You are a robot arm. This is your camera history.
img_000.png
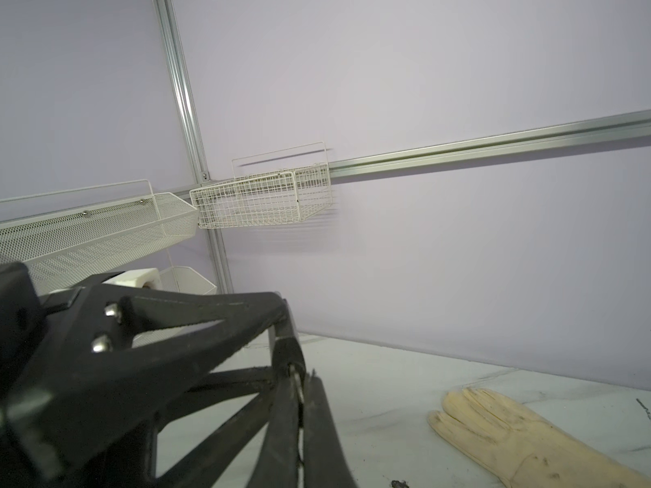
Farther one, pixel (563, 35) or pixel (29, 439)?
pixel (563, 35)
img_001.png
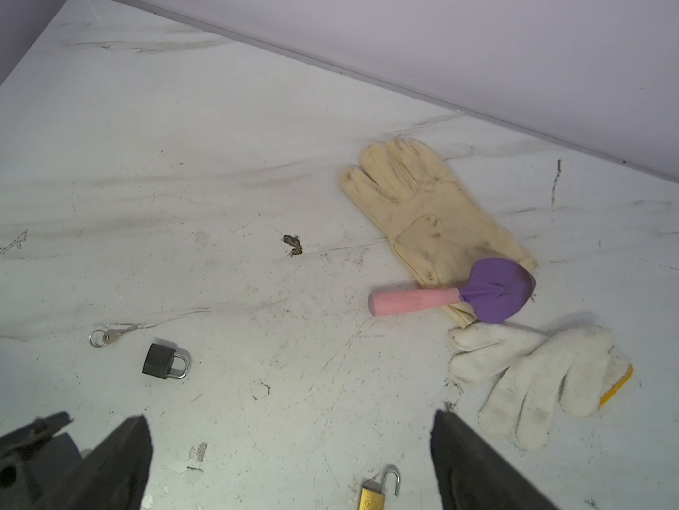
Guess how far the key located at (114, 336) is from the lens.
35.8 centimetres
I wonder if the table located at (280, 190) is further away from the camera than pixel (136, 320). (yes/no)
yes
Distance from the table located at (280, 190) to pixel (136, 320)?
24.2 centimetres
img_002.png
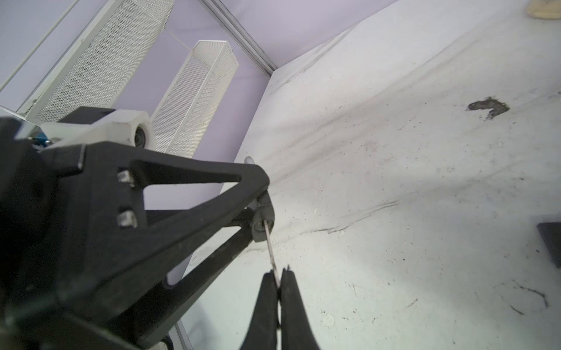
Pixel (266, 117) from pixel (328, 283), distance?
43.5 centimetres
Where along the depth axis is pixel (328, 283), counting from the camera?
24.5 centimetres
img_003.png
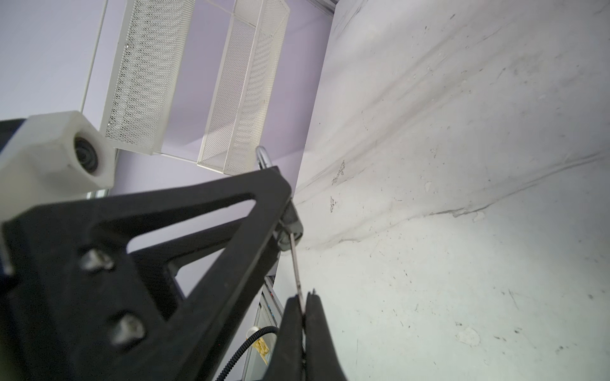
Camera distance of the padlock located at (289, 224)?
9.1 centimetres
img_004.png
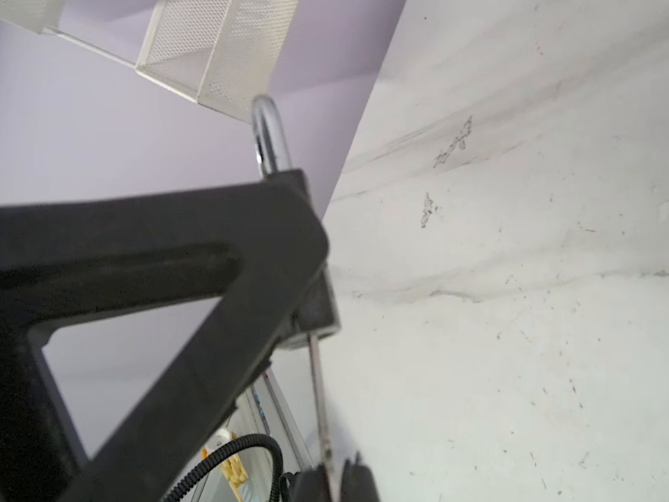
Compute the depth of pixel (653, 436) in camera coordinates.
21.1 centimetres
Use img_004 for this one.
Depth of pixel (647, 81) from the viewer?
24.9 centimetres
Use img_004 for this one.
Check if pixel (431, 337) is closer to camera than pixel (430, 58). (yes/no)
yes
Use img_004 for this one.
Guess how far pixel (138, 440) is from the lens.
6.3 centimetres
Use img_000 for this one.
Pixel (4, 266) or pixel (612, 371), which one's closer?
pixel (4, 266)
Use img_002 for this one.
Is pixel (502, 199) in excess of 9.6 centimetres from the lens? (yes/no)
yes
